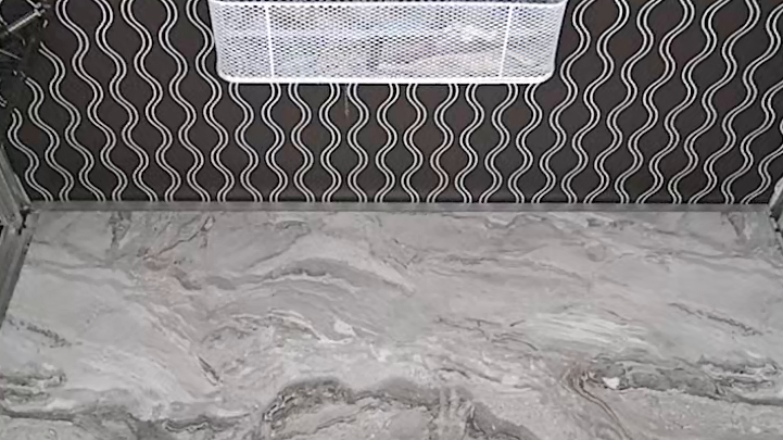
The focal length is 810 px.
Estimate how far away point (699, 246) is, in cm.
118.8
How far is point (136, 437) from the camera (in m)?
0.988
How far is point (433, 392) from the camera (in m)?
1.029
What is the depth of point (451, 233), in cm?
119.9
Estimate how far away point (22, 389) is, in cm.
103.1
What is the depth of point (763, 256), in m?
1.172
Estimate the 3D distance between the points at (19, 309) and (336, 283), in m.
0.437
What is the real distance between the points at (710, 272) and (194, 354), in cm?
73.1
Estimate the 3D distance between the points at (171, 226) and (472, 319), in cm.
47.0
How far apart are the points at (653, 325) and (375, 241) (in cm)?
40.4
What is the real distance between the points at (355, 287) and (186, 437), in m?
0.313
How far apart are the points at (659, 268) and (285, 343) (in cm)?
54.7
